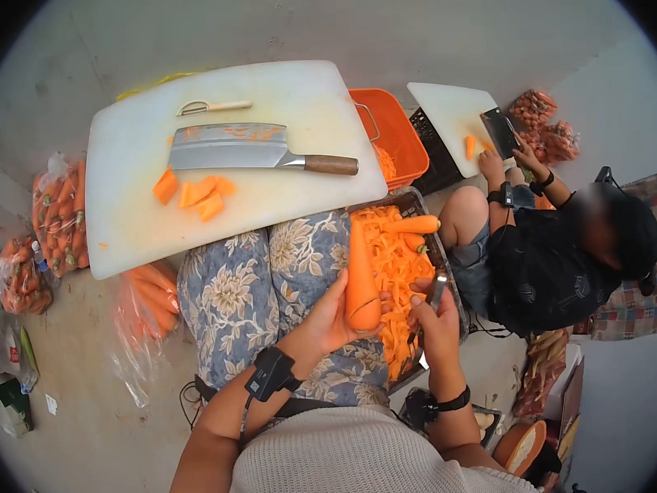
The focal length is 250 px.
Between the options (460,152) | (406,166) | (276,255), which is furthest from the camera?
(406,166)

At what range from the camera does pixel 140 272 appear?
1.830 feet

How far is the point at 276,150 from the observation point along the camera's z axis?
0.390 m

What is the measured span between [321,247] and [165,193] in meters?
0.265

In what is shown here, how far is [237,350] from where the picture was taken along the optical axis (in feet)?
1.129

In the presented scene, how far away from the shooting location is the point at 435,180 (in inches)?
31.64

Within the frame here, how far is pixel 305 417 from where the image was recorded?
28.5cm

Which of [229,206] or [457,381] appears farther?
[229,206]

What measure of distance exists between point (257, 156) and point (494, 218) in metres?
0.590

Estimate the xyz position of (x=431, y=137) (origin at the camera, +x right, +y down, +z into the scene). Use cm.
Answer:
(32.7, -35.4, 71.1)

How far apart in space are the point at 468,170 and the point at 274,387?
2.372 ft

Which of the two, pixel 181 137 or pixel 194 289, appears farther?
pixel 194 289

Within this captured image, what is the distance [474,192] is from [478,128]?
1.030 ft

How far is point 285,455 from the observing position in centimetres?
21.8

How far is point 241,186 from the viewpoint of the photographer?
0.372m

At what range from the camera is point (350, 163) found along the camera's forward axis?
1.335 ft

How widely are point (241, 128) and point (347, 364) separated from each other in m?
0.433

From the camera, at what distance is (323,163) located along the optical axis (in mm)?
397

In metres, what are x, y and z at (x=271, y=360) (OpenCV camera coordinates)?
(-0.068, 0.135, 0.273)

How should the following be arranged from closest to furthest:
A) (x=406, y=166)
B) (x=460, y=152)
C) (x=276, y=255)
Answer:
(x=276, y=255) < (x=460, y=152) < (x=406, y=166)

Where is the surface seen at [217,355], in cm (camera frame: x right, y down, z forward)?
(-17.5, 16.7, 34.0)

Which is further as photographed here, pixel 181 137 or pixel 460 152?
pixel 460 152

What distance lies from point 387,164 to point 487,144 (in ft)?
1.218
